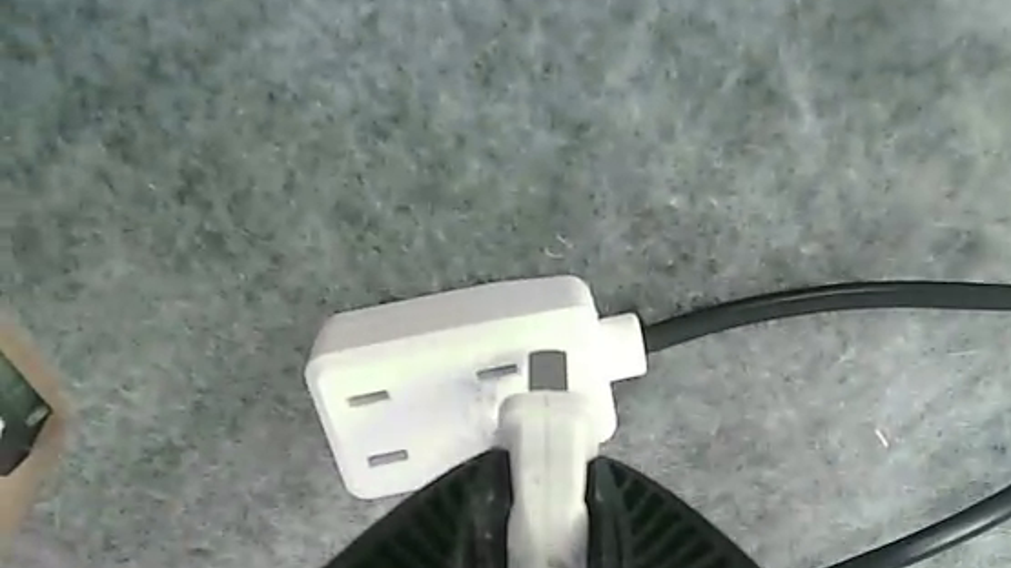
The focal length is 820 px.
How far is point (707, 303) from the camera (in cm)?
15.2
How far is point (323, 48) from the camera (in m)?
0.13
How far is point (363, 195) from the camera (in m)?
0.14
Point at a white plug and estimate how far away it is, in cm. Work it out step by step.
Pixel: (410, 379)
Edges: (318, 413), (644, 348)
Apparent size = √((644 - 318)² + (413 - 348)²) = 332 px
True size ≈ 5.6 cm
Depth = focal length × true size / apparent size = 820 × 5.6 / 332 = 13.8 cm
